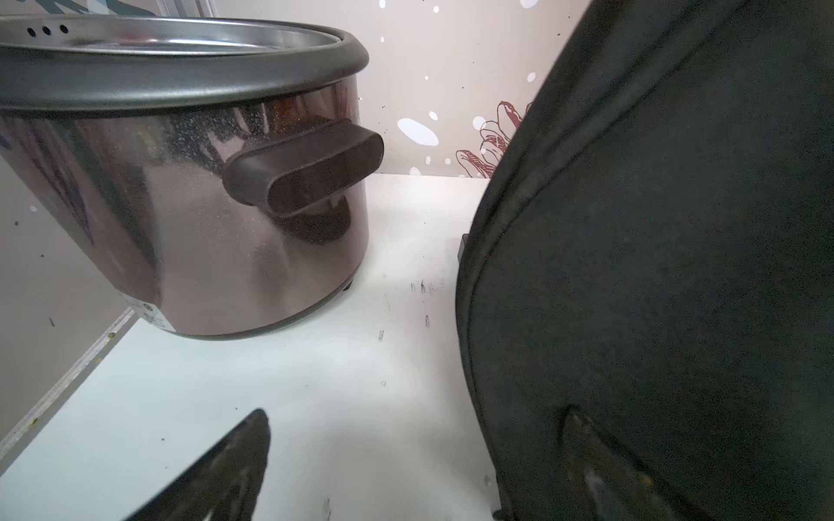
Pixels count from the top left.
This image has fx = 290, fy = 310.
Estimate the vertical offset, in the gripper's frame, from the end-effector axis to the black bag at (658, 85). up: 0.090 m
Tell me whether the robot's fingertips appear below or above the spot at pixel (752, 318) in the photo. below
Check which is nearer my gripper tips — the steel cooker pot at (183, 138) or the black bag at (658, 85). the black bag
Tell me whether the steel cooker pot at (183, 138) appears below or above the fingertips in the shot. above
